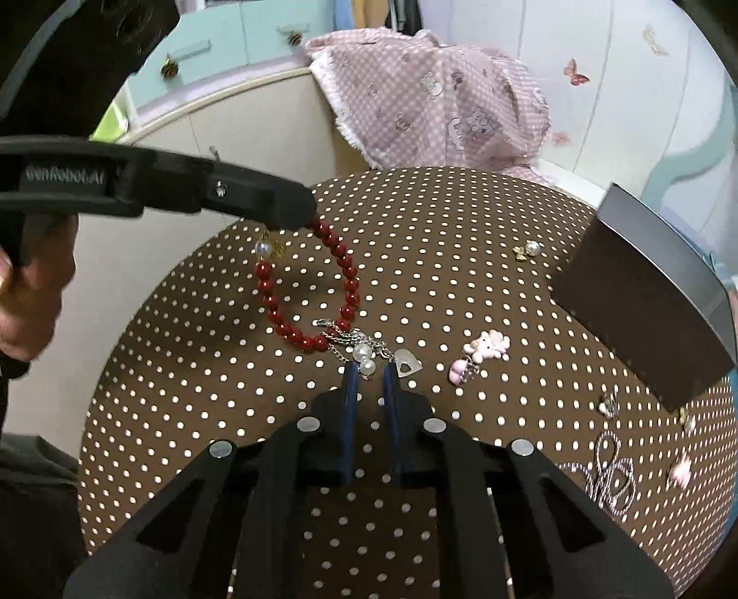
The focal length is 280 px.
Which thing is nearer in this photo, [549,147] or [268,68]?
[268,68]

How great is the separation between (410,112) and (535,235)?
24.59 inches

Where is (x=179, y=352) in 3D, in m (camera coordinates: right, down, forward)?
(-0.113, 0.031, 0.142)

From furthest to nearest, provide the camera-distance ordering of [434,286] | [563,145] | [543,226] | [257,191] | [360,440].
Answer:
[563,145], [543,226], [434,286], [360,440], [257,191]

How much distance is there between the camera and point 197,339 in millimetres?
148

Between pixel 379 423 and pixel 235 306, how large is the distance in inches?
4.34

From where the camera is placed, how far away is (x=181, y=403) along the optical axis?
122 millimetres

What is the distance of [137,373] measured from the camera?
131 mm

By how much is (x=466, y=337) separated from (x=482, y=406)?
39mm

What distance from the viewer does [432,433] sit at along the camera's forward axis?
0.072 metres

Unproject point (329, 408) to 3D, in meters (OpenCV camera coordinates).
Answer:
(-0.012, 0.034, 0.086)

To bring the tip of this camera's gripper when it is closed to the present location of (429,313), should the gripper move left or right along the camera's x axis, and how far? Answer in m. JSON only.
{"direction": "right", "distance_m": 0.033}

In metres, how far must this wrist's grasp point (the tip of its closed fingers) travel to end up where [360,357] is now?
0.013

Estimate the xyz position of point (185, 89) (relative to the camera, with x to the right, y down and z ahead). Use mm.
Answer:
(-497, -574, 487)

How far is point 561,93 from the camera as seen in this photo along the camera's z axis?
0.784 meters

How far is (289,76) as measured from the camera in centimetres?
63.5

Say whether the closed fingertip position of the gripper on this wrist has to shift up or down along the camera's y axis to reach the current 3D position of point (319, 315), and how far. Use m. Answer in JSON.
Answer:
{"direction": "up", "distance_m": 0.028}

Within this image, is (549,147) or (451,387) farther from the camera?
(549,147)

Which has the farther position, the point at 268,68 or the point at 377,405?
the point at 268,68

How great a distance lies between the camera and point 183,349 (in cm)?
14.4

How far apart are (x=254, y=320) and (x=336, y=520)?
11.6cm

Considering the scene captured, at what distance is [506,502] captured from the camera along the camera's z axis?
0.167 ft

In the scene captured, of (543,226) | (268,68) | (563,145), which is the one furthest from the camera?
(563,145)

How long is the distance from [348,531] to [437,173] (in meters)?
0.296

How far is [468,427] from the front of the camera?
11.6 cm

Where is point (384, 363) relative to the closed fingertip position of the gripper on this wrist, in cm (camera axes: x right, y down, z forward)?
(0.7, -0.5, 0.9)

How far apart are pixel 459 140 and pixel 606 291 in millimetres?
674
